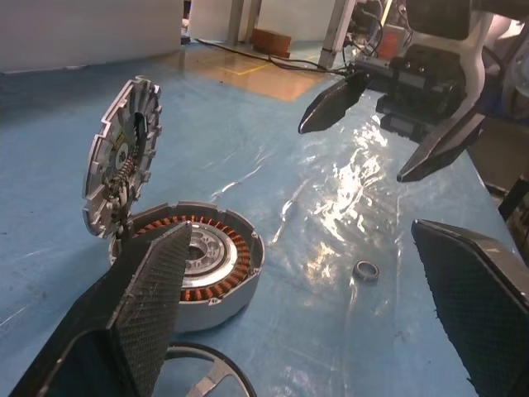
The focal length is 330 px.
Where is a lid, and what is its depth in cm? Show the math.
Location: (121, 152)
Opposite edges: (102, 237), (140, 78)
Size in the image = √((140 − 102)² + (237 − 78)²) = 163 px
Physical size ≈ 8.4 cm
Distance = focal length × physical size ÷ size in the image = 330 × 8.4 ÷ 163 = 17.0 cm
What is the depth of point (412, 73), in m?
0.216
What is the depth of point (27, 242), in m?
0.221
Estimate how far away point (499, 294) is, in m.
0.065
